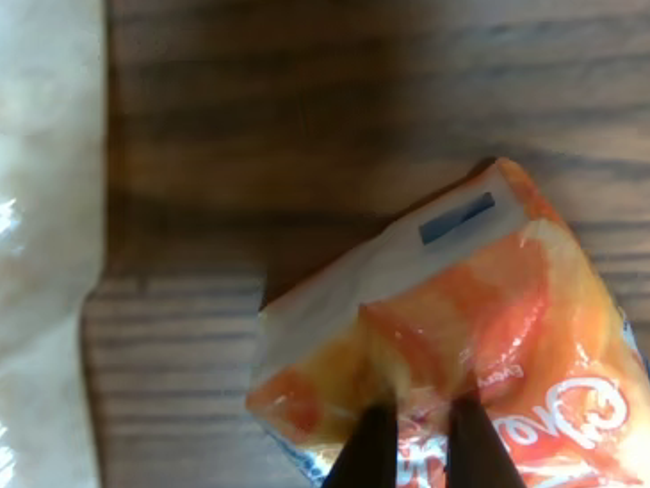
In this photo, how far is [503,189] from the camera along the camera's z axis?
8.8 cm

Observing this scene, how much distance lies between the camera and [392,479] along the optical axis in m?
0.075

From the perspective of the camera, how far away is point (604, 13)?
0.082 meters

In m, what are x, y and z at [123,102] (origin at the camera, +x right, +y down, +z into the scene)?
(-0.030, -0.022, 0.092)

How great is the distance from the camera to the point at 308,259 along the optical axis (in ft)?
0.332

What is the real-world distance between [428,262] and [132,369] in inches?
2.35

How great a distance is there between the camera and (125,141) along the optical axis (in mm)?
95

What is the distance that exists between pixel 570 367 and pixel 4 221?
82mm

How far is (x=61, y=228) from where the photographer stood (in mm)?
86

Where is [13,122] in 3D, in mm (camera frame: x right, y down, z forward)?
(-41, -16, 84)

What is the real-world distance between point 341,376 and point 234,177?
0.118 ft

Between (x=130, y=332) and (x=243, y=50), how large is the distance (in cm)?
5.3

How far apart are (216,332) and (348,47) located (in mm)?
55

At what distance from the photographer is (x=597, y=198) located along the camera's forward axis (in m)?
0.094

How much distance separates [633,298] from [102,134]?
0.308 ft

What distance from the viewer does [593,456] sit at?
87 millimetres

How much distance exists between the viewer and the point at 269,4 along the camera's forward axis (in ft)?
0.280

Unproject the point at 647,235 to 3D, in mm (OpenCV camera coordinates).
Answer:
(58, -1, 96)
